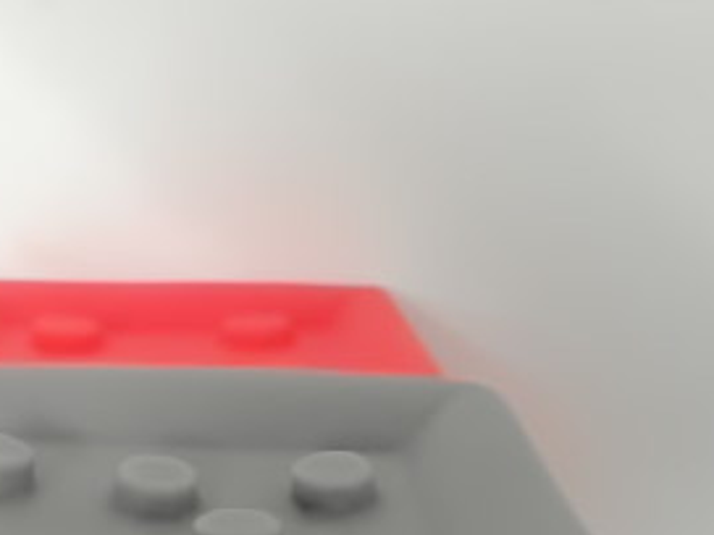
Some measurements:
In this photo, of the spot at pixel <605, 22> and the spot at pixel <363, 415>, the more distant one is the spot at pixel <605, 22>.
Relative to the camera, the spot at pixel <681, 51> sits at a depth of 0.17 m.
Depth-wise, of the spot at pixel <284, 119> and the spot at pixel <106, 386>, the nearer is the spot at pixel <106, 386>.
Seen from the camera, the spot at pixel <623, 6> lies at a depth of 0.16 m.
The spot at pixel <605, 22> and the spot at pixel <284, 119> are 0.04 m apart.
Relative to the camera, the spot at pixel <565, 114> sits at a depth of 0.17 m.
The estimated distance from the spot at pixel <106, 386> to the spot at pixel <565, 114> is 0.08 m.
